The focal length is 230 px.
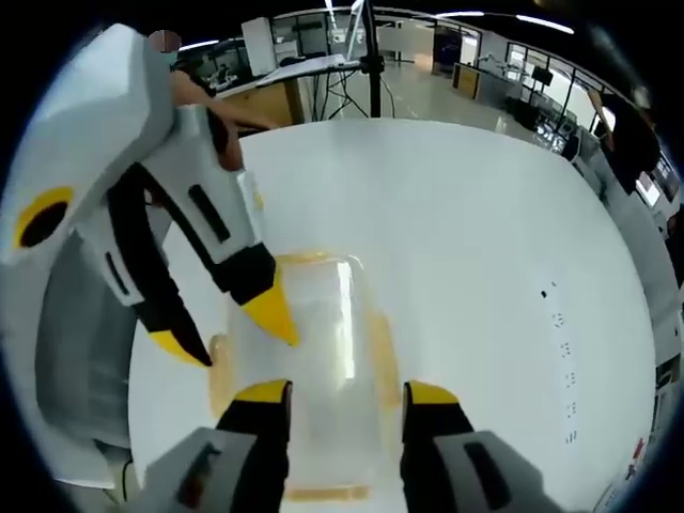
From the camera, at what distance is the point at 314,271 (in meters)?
0.25

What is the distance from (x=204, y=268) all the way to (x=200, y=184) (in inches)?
9.32

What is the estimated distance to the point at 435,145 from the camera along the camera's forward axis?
0.38 metres

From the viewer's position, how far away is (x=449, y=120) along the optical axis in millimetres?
2153

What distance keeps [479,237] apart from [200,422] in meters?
0.41

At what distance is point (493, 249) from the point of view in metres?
0.25

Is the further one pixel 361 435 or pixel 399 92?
pixel 399 92

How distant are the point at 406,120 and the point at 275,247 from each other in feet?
1.54

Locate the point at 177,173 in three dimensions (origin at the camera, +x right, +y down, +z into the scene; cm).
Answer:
(-6.3, -3.8, 6.2)

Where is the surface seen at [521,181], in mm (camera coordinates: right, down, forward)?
(366, -191, 325)

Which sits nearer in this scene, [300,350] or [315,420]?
[315,420]

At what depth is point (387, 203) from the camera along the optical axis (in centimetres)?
29.4

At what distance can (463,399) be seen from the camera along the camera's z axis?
16.7 cm

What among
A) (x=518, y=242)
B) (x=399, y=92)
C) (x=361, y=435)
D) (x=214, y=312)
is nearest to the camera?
(x=361, y=435)

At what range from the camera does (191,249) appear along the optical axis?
28.3 cm

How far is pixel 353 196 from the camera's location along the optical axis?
30.6 centimetres

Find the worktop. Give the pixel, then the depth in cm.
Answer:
(482, 235), 25.9 cm

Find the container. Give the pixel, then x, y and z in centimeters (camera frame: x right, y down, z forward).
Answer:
(316, 354), at (-2.5, 7.7, 20.3)

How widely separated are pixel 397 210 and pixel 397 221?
22 millimetres
